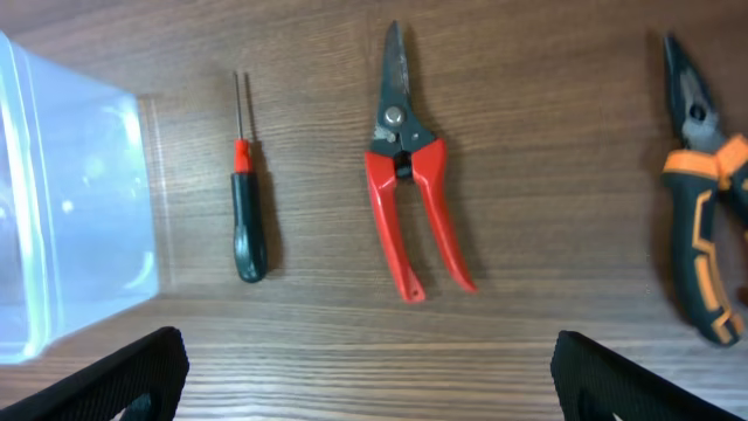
[INFO] shift to point the jaws at the pliers @ (406,153) (millimetres): 21 to the right, 4 up
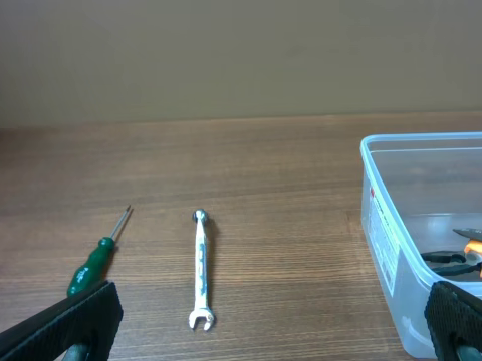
[INFO] shift to point the jaws at the wrench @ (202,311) (millimetres): 61 to the left, 143 down
